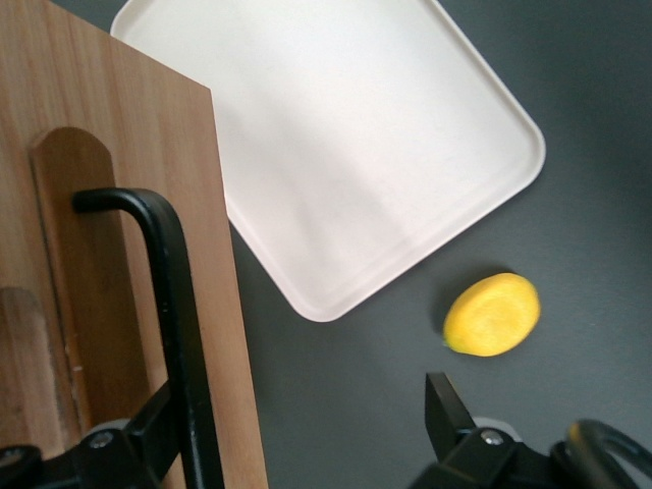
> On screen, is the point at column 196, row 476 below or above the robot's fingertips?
below
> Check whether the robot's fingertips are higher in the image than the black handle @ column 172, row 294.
no
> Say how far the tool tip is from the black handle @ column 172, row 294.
2.5 inches
